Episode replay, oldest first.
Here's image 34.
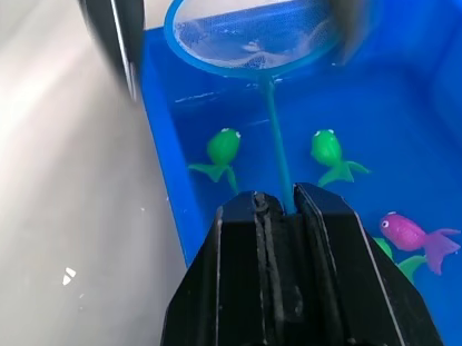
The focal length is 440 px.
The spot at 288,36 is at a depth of 0.18 m.
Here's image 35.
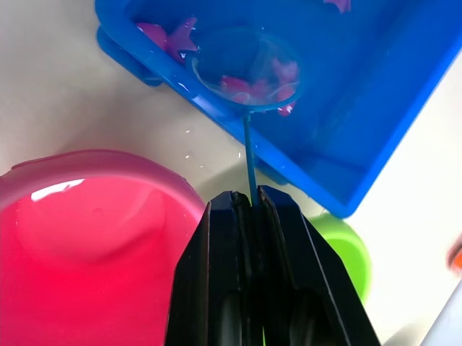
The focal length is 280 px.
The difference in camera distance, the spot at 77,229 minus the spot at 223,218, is 0.11 m.
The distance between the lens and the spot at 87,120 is 0.19 m.
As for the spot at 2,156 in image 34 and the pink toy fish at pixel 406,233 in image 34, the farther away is the spot at 2,156 in image 34.
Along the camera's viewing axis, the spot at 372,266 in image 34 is 0.06 m out.
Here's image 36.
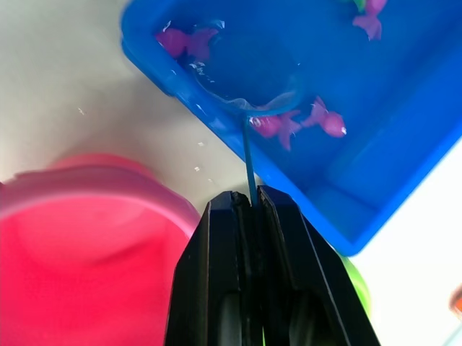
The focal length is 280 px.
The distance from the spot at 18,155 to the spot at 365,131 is 0.25 m.
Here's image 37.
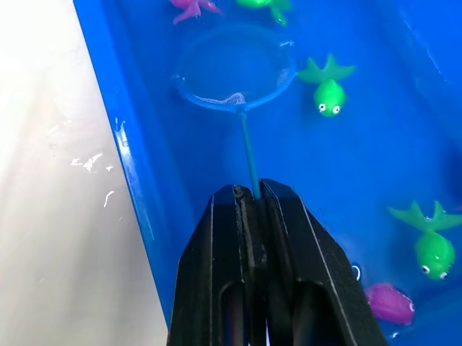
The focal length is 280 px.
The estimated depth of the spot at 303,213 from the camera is 0.07 m.
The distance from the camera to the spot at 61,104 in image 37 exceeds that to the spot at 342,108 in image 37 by 0.04 m.
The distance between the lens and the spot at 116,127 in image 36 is 0.19 m.
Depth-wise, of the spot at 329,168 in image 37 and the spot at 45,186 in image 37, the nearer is the spot at 329,168 in image 37.
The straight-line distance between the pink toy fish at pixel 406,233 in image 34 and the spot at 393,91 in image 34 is 0.10 m.
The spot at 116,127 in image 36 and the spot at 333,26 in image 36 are 0.17 m apart.
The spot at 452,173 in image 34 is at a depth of 0.24 m.
